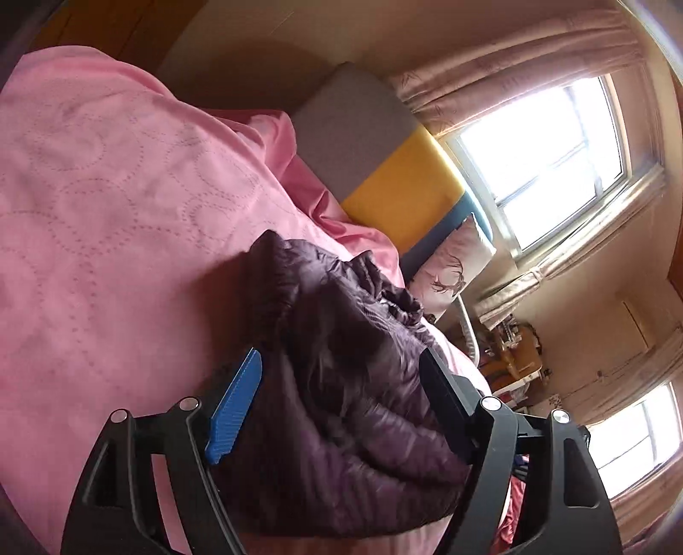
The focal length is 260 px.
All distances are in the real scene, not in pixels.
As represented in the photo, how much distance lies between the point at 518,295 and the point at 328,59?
1.83 meters

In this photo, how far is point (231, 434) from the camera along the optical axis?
7.4 cm

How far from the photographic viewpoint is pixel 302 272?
249mm

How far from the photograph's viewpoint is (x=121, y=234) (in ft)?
0.57

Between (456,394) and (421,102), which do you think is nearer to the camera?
(456,394)

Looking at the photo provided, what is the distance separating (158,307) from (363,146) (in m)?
0.89

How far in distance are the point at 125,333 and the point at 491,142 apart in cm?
167.5

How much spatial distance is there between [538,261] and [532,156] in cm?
78.9

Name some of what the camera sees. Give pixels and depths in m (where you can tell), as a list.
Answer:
- pink deer-print pillow (453, 265): 1.116 m
- pink quilted bedspread (107, 192)

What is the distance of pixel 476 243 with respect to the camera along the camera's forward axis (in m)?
1.08

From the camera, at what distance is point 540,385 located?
2.29 meters

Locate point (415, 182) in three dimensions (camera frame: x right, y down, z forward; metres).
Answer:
(0.298, -0.420, 0.981)

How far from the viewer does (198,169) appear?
28.9 cm

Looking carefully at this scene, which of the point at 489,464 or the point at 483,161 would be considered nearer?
the point at 489,464

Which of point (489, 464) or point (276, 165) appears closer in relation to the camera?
point (489, 464)

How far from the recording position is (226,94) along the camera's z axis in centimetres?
82.2

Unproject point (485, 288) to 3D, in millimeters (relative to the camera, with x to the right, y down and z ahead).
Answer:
(1087, 13, 1785)

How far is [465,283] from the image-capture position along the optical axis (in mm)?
1198
